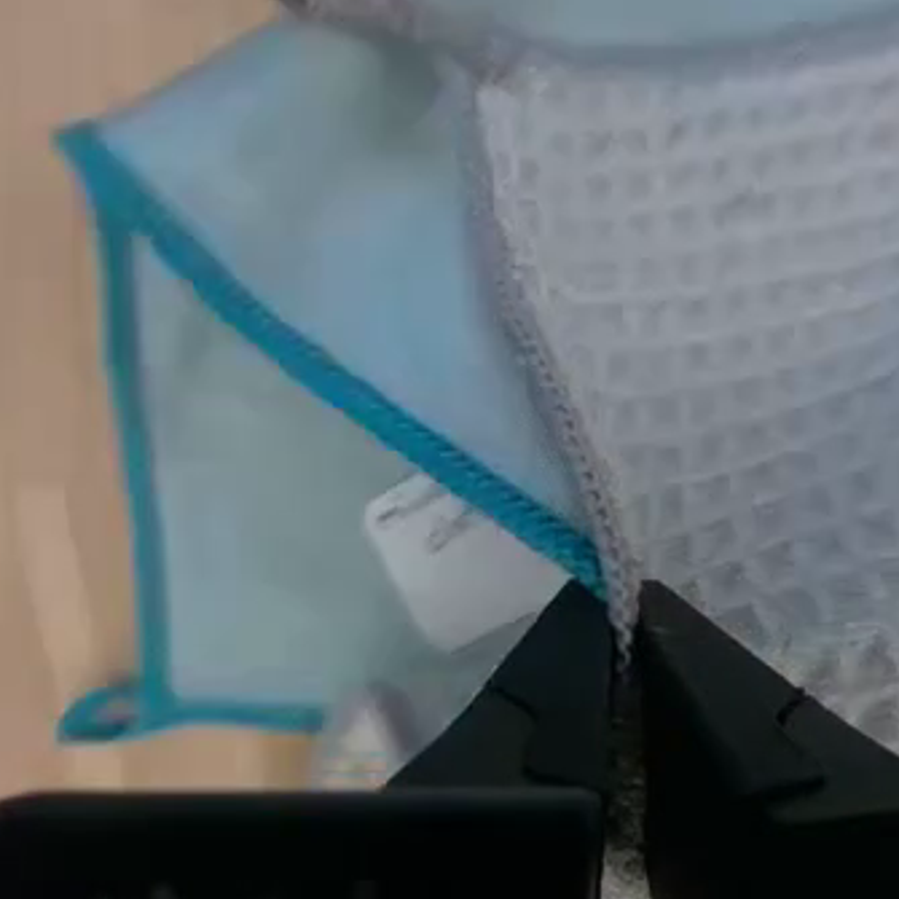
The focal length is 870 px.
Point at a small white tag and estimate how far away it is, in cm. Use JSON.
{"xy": [473, 580], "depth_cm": 17.9}
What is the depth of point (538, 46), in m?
0.154
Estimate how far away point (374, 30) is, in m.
0.160
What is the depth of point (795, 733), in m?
0.065
